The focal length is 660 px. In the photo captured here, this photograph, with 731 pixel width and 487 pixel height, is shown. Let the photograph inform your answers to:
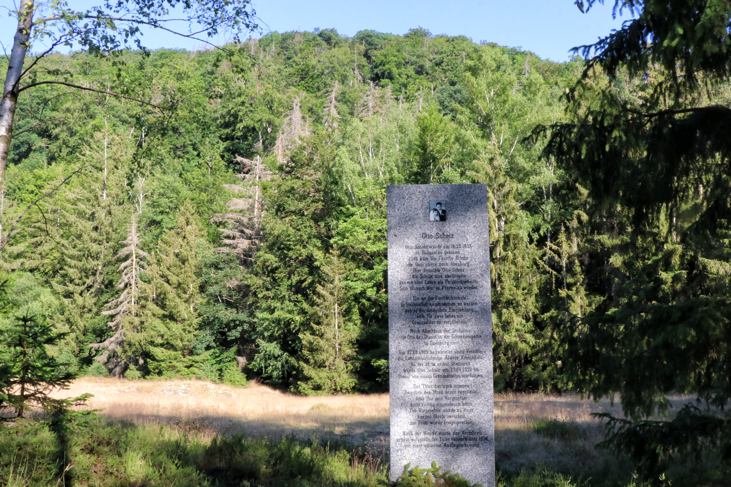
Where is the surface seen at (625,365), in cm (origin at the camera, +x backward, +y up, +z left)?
(-689, -128, -274)

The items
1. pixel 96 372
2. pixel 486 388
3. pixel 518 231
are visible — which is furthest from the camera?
pixel 96 372

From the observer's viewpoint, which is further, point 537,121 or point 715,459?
point 537,121

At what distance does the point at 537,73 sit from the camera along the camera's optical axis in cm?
3901

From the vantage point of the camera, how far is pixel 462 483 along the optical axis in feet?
19.8

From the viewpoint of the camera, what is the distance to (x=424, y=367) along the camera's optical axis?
6.44 m

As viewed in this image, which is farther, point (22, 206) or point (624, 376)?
point (22, 206)

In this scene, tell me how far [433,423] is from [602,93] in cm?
376

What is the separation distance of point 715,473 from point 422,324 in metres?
5.18

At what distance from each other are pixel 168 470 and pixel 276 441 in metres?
4.02

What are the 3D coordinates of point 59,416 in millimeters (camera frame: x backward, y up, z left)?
(-8619, -2256, 3984)

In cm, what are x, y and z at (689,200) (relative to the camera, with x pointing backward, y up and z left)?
(-754, 49, -372)

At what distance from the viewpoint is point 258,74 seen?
9.30 meters

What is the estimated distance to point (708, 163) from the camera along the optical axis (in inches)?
279

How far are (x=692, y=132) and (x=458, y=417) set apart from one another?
3869 mm

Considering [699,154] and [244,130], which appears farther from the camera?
[244,130]

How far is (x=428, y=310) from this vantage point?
21.3 ft

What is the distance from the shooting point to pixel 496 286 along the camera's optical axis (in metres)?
31.4

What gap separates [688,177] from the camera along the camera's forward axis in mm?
7161

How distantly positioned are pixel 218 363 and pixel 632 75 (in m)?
39.5

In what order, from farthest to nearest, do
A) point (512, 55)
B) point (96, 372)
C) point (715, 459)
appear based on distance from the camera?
1. point (512, 55)
2. point (96, 372)
3. point (715, 459)

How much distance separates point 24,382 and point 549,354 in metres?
6.88

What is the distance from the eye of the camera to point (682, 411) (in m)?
7.38
